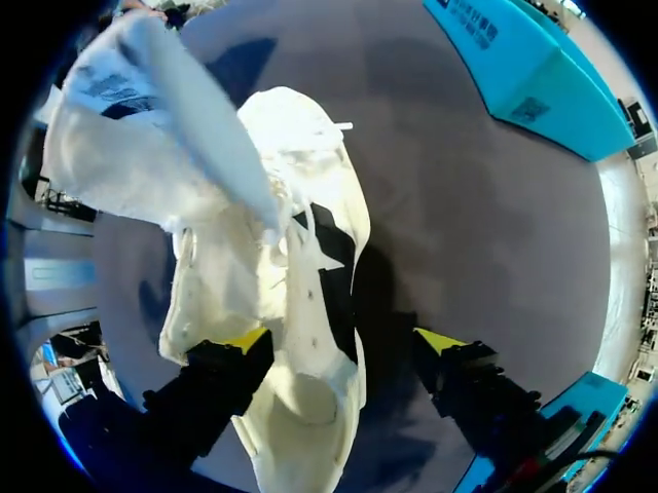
Q: Along the viewing direction, how far away is pixel (430, 207) in m?
A: 0.173
Q: Let me know the depth of pixel (382, 144). I need it in m.
A: 0.176
Q: distance camera pixel (496, 250)
I need it in m.
A: 0.169
Q: Estimate how far from the lens pixel (394, 340) is. I need it in m.
A: 0.171
Q: What depth would a depth sensor at the camera report for pixel (430, 425) in m?
A: 0.164
Q: How far is pixel (414, 120) located from pixel (430, 425) in m?
A: 0.319
